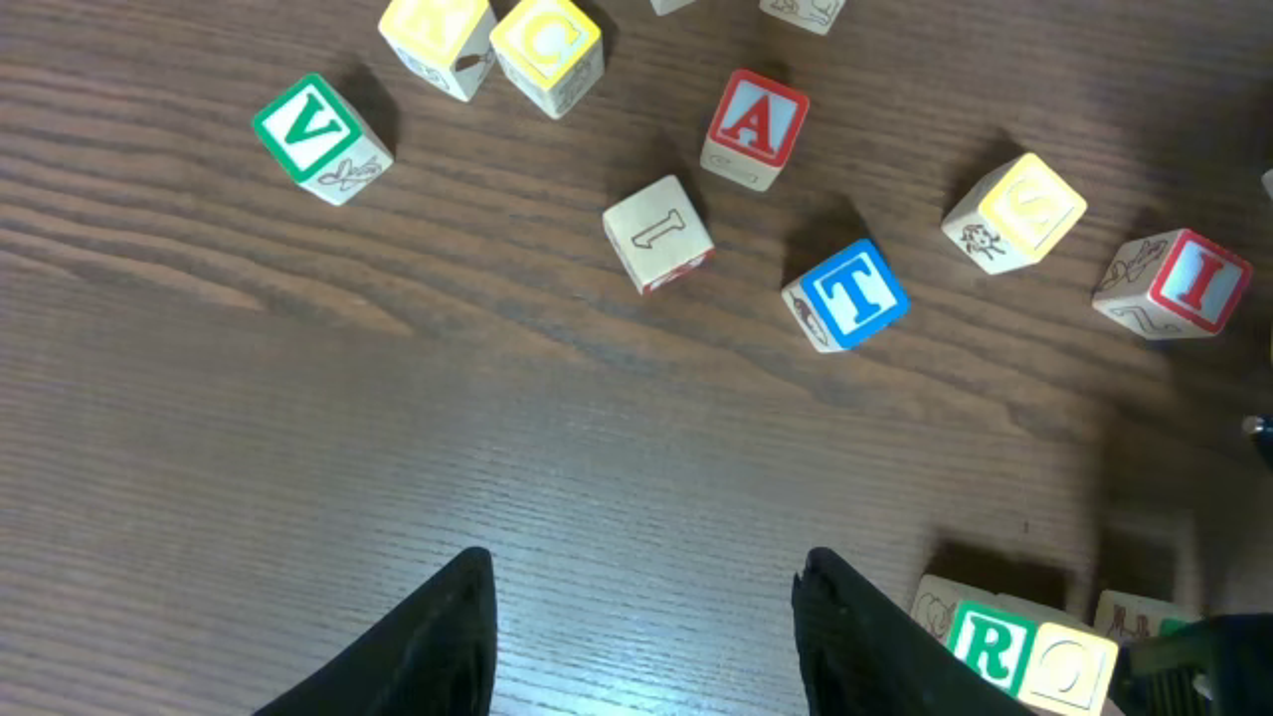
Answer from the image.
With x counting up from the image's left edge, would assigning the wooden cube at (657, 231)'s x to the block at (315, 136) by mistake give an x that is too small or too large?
Too large
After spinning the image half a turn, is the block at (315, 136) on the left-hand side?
No
